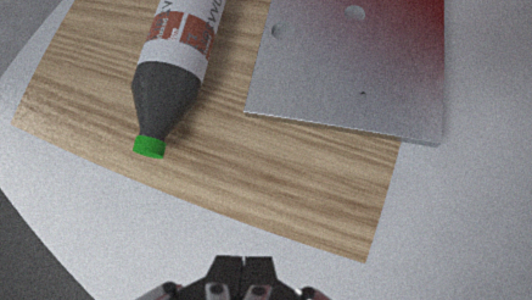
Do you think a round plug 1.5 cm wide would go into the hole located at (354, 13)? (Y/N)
Y.

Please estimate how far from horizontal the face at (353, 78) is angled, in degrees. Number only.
0

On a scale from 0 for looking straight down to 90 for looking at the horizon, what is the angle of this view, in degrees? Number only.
17

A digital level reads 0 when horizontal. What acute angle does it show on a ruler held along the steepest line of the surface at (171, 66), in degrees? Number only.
25

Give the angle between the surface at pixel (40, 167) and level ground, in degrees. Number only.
0

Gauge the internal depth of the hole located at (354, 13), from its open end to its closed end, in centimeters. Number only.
0.8

